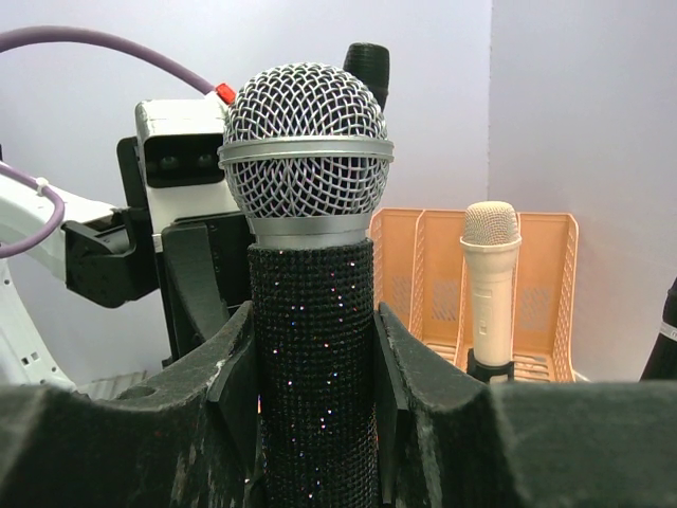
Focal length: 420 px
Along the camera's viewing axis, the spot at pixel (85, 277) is 0.319 metres out.
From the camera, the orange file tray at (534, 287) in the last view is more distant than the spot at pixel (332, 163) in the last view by 0.632 metres.
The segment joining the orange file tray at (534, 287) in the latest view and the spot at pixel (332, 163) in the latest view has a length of 0.724 metres.
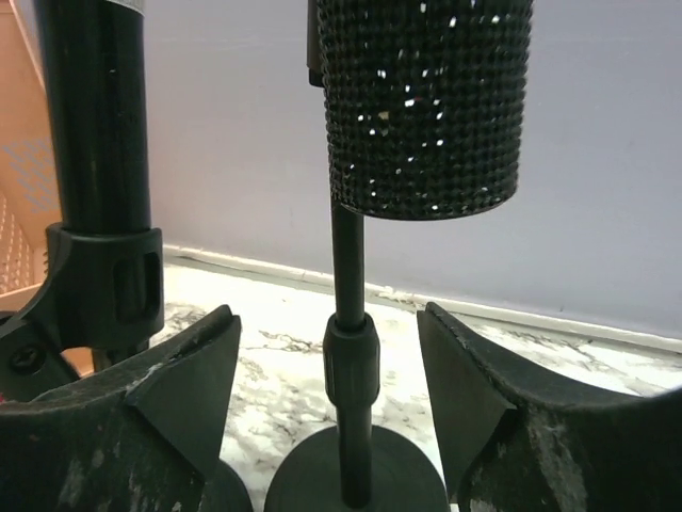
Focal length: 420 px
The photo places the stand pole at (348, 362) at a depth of 0.167 metres.
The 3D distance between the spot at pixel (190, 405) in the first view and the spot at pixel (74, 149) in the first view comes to 0.734 metres.
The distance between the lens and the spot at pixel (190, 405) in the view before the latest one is 0.062 metres.
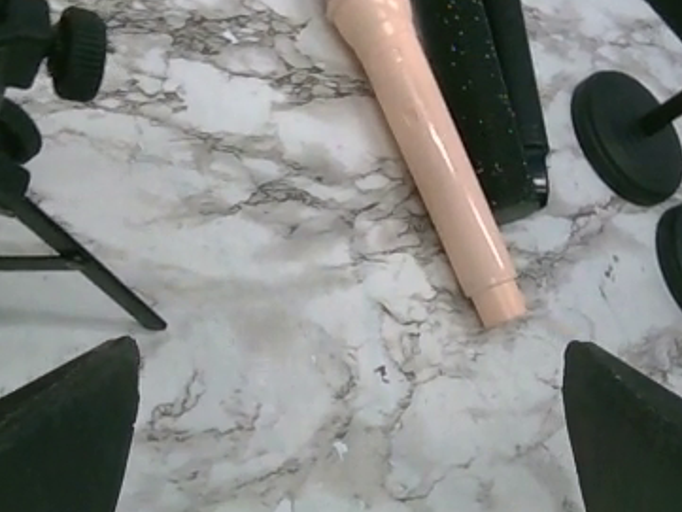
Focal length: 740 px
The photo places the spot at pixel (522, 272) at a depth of 0.453 metres.
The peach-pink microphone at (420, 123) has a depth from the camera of 0.410 metres.
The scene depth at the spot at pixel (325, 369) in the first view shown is 0.109 metres.
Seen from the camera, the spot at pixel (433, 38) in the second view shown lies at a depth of 0.065 metres.
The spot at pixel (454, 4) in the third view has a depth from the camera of 0.458 metres.
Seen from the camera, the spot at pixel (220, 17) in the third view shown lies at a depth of 0.404 metres.
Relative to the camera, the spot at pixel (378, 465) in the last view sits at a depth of 0.352 metres.
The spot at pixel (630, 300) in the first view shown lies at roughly 0.609 metres from the camera.
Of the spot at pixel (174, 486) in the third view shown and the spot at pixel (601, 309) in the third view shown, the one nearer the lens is the spot at pixel (174, 486) in the third view shown.
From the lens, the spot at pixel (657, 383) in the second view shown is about 0.323 metres away.
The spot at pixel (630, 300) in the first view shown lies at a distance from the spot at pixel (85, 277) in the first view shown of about 0.695 metres.
